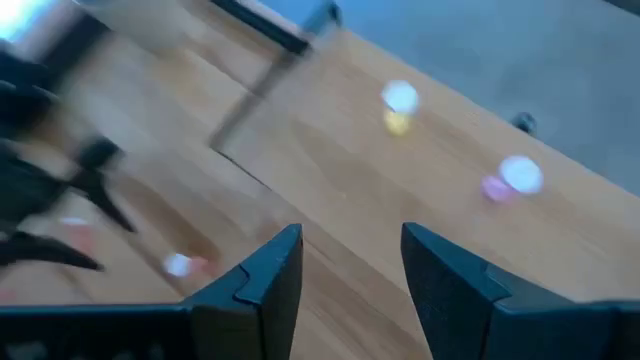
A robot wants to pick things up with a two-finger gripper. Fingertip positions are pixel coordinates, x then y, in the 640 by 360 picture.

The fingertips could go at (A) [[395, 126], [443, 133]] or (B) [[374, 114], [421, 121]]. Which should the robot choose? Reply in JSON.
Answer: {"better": "B", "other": "finger_hits_object"}

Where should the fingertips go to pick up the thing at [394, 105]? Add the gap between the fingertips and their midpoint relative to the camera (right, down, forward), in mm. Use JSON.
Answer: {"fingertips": [[372, 110], [424, 117]], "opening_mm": 49, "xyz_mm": [68, -64, 308]}

